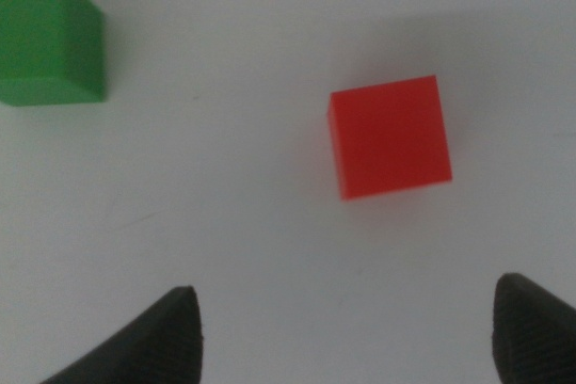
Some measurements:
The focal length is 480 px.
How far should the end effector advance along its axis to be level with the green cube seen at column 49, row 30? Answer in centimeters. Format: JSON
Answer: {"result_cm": 13.2}
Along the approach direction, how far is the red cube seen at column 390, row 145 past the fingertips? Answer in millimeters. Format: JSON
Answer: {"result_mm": 115}
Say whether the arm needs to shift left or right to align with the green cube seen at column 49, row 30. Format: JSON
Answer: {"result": "left"}
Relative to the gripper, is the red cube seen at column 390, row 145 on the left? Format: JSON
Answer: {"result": false}
